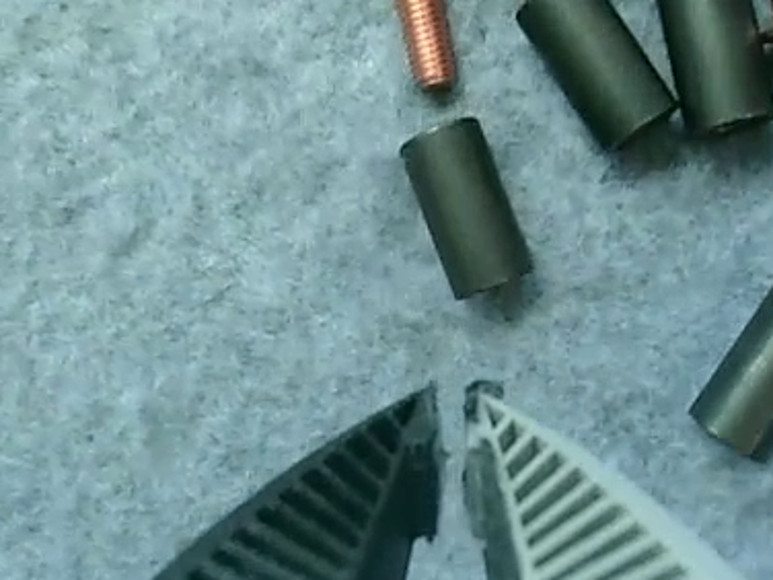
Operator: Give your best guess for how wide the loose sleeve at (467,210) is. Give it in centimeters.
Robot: Around 1.8 cm, I'd say.
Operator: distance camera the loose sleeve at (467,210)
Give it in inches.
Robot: Somewhere near 7.4 in.
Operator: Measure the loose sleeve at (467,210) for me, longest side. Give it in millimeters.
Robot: Probably 35 mm.
